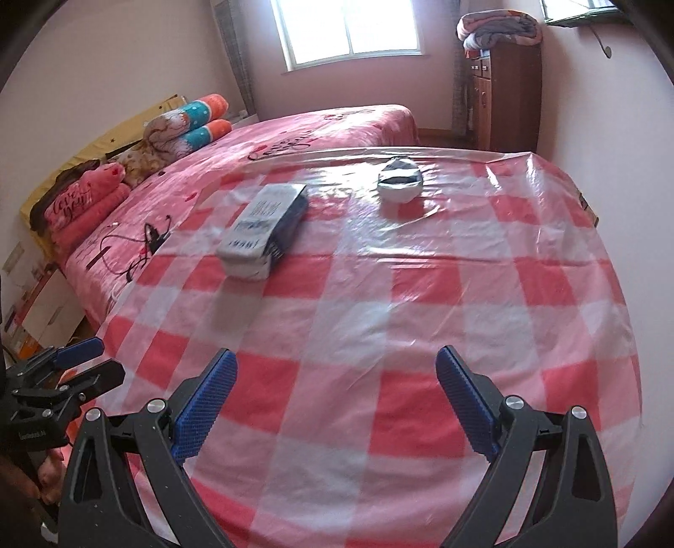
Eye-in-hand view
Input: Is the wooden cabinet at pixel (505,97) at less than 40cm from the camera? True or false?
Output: False.
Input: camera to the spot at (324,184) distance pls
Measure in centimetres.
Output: 35.3cm.
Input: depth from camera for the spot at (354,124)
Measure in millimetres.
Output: 976mm.
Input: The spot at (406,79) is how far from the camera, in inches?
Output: 72.6in.
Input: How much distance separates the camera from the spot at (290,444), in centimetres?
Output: 13.5cm.
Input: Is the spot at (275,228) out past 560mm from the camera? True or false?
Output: False.
